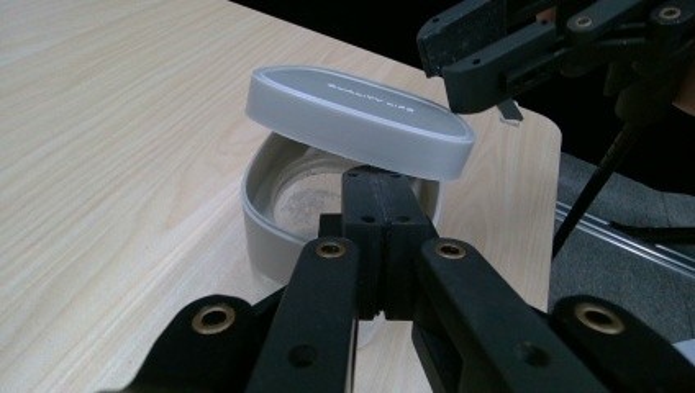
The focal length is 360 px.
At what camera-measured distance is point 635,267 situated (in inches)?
42.19

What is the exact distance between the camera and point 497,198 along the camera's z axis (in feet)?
0.95

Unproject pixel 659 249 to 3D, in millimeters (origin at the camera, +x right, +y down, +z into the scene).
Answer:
(987, 167, 1115)

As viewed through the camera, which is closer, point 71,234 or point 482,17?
point 482,17

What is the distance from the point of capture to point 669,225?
121.7 cm

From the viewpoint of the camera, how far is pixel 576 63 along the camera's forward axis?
127mm

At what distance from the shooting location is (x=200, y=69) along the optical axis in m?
0.35

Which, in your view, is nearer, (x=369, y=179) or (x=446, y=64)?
(x=369, y=179)

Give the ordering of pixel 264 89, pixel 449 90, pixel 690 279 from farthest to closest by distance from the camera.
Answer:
pixel 690 279, pixel 449 90, pixel 264 89

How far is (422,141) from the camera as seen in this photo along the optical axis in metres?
0.11

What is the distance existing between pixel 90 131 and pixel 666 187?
58.82 inches

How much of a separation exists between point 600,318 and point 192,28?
45.1cm

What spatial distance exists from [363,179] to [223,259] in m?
0.14

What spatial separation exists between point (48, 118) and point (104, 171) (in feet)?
0.26

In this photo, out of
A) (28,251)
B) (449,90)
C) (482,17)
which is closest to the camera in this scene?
(449,90)

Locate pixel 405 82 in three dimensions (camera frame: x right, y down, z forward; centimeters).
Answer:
(6.3, -12.3, 38.2)

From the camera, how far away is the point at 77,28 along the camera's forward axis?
364mm

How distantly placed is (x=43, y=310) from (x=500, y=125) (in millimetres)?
382

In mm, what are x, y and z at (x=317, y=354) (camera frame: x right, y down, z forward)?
(-4, 22, 50)

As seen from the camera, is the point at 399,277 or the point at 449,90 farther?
the point at 449,90

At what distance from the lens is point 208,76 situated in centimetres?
34.2

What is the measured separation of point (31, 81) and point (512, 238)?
41.6cm

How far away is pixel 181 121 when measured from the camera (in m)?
0.30
